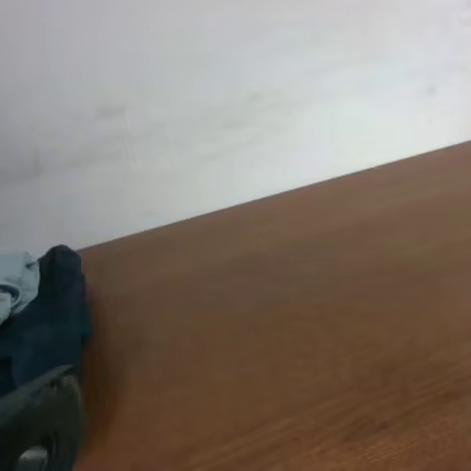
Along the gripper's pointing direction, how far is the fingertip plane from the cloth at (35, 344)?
About 15.3 cm.

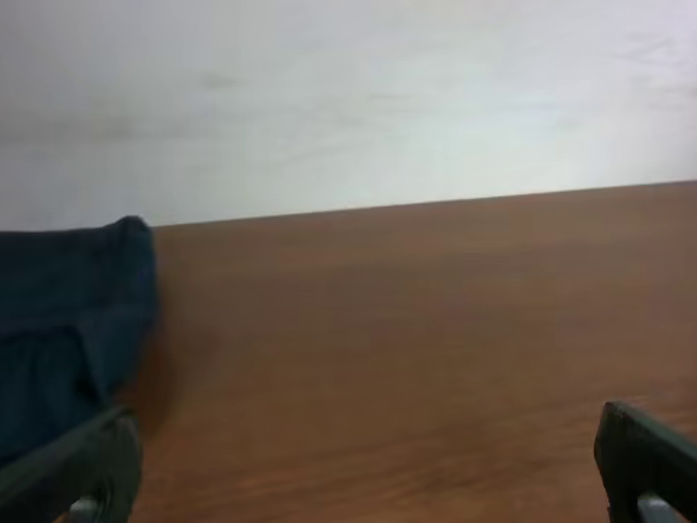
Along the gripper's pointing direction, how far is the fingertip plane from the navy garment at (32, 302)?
About 21.6 cm.

